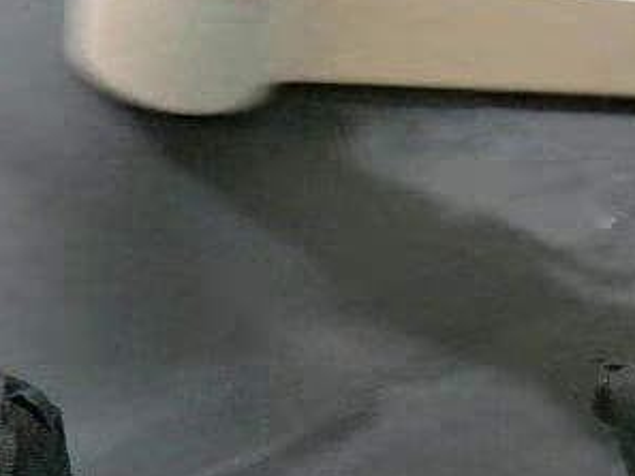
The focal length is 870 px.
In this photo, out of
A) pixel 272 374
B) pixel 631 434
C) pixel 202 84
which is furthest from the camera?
pixel 202 84

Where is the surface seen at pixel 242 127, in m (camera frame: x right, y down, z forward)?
(-0.020, -0.030, 0.238)

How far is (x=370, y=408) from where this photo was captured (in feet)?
0.579

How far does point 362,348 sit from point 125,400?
0.055 metres

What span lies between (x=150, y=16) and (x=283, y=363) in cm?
9.2

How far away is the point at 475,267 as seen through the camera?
223 mm

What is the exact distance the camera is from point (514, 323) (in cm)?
21.2

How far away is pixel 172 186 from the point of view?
0.209 meters

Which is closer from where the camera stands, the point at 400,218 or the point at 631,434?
the point at 631,434

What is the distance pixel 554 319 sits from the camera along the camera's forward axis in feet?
0.716

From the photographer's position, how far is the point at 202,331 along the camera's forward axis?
0.175 m

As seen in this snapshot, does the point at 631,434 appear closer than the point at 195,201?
Yes

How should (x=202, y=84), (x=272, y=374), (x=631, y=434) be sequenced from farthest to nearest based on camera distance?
(x=202, y=84), (x=272, y=374), (x=631, y=434)

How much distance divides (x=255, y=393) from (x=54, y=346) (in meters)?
0.040

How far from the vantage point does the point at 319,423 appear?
0.169 meters

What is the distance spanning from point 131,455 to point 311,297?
0.061 metres

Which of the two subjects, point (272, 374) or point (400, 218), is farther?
point (400, 218)

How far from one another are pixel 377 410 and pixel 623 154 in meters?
0.158

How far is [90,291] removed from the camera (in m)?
0.175

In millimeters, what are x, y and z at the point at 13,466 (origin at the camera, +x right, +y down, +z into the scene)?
(-30, 22, 82)

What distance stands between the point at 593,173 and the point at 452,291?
0.294 ft

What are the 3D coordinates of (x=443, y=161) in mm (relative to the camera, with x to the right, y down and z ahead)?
(37, -22, 257)

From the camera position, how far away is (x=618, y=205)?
26.7 centimetres
